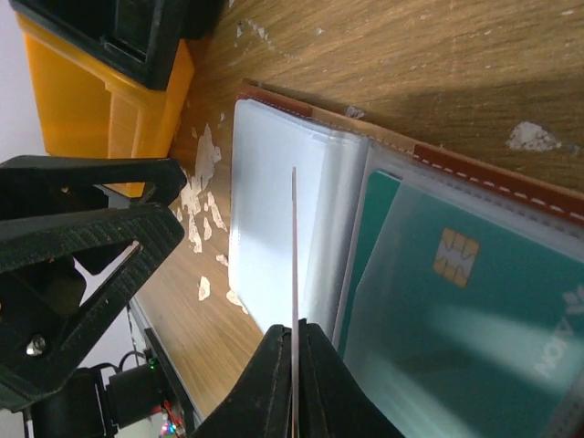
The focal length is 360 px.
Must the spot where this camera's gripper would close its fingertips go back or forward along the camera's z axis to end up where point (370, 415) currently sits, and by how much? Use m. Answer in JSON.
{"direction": "back", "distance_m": 0.042}

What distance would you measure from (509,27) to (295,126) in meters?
0.062

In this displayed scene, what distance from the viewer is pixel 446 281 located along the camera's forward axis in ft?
0.251

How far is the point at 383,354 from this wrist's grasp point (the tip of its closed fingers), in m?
0.025

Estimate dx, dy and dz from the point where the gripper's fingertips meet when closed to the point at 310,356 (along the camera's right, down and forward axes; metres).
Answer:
(0.003, -0.005, -0.022)

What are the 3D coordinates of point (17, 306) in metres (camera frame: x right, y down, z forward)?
(-0.094, 0.029, 0.120)

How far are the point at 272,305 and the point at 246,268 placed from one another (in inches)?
0.93

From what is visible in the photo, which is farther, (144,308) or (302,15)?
(144,308)

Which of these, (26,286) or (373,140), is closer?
(373,140)

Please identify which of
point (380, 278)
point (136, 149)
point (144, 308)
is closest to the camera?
point (380, 278)

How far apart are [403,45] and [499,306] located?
2.49 inches

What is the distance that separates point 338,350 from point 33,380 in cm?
10.7

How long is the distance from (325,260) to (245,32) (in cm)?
10.3

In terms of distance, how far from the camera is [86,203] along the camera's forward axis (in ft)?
0.629

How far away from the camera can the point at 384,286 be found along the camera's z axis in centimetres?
9.3

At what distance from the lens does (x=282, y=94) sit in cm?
13.4

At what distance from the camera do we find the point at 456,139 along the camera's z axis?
0.260 feet

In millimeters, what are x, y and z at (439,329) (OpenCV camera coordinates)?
(33, 25, 80)

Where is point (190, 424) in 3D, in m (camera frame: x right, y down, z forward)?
(-0.112, 0.221, 0.382)

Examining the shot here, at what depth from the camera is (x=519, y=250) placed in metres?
0.063

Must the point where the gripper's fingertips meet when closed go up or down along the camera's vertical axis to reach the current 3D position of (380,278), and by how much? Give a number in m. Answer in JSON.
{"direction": "up", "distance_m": 0.018}

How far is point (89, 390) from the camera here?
39.6 centimetres

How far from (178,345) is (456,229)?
36.9cm

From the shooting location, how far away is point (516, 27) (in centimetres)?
6.6

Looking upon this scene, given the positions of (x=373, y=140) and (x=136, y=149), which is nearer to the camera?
(x=373, y=140)

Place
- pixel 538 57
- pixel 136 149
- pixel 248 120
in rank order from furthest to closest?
pixel 136 149 → pixel 248 120 → pixel 538 57

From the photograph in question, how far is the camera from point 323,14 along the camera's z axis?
10.8cm
